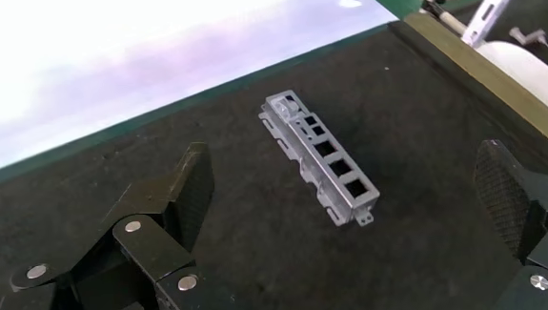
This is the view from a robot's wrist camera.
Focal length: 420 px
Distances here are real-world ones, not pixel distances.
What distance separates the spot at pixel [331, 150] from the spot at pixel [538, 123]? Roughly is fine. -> 222 millimetres.
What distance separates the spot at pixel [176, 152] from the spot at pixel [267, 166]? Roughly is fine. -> 72 millimetres.
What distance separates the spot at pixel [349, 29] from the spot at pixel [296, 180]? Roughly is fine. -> 387 millimetres.
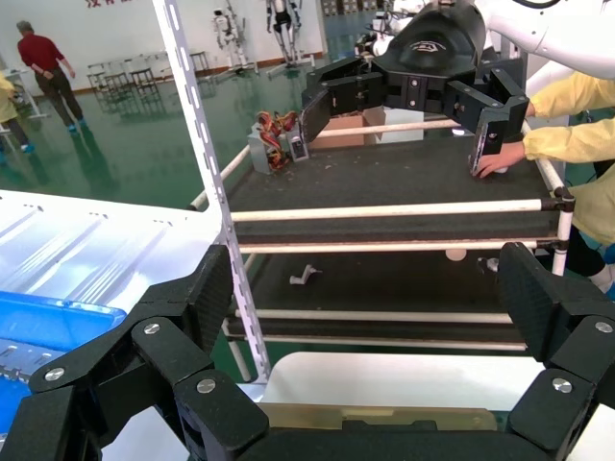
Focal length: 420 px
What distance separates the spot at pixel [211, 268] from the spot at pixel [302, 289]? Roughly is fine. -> 1319 millimetres.
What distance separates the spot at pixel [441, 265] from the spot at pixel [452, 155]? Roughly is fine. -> 383 millimetres.
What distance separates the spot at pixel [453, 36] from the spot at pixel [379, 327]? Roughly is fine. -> 1045 millimetres.
